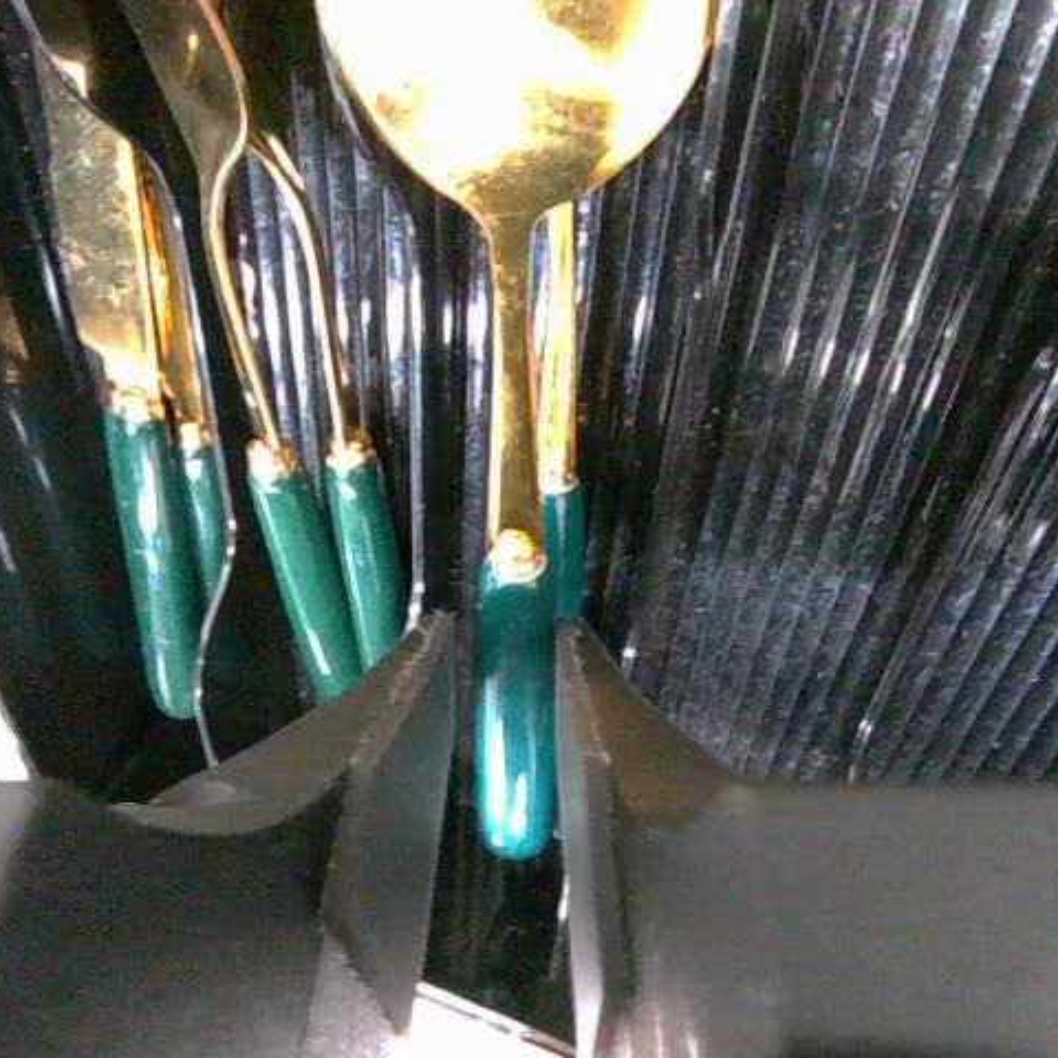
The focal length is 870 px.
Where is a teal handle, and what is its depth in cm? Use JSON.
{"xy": [364, 527], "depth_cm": 16.2}
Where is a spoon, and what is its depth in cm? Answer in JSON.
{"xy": [514, 104], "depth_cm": 9.7}
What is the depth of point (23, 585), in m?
0.180
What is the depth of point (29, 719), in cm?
19.1
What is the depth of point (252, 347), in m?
0.149
